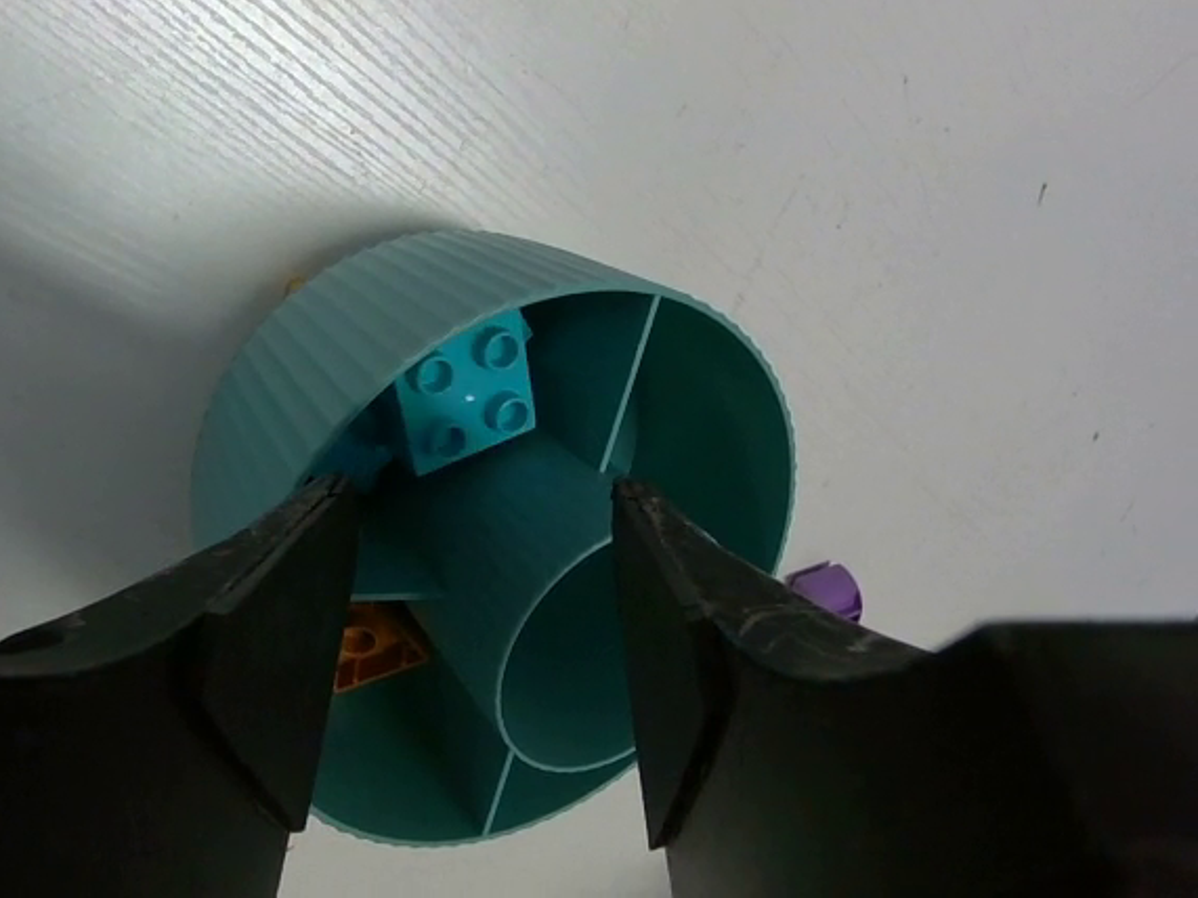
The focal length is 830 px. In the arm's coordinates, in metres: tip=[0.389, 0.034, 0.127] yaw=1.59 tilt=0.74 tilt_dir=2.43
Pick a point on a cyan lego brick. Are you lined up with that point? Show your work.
Cyan lego brick: pixel (464, 399)
Going straight down, the gripper lands at: (406, 434)
Error right in the picture: about 0.014 m
Error up in the picture: about 0.006 m
Picture right, in the arm's axes = (cos(yaw), sin(yaw)) = (cos(1.59), sin(1.59)) = (-0.019, 1.000)
Picture up, in the arm's axes = (-sin(yaw), cos(yaw)) = (-1.000, -0.019)
Move = error right * picture right + error up * picture up = 0.014 * (-0.019, 1.000) + 0.006 * (-1.000, -0.019) = (-0.006, 0.014) m
Target = tip + move = (0.389, 0.034) + (-0.006, 0.014) = (0.383, 0.048) m
Length of the move = sqrt((-0.006)^2 + 0.014^2) = 0.015 m
Lined up (within 0.02 m)? 0.015 < 0.02, so yes
